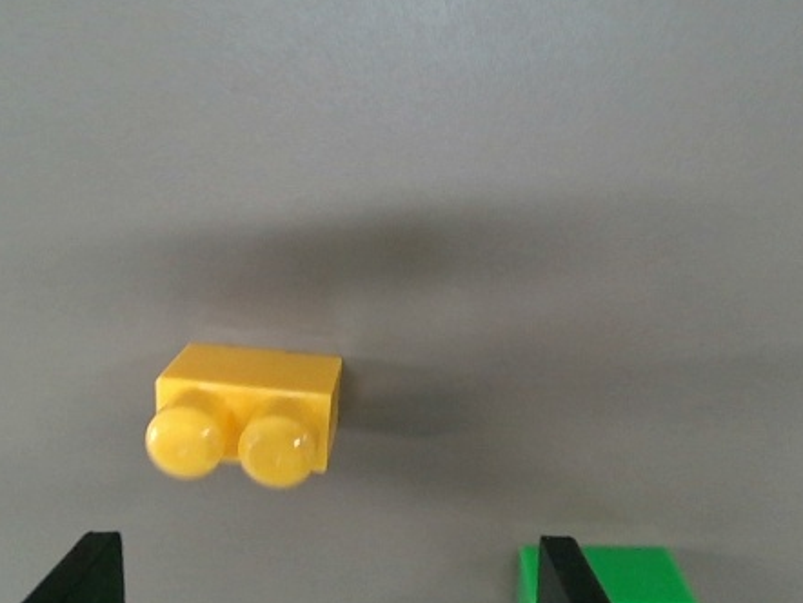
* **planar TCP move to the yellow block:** Left: 3 cm / up: 1 cm
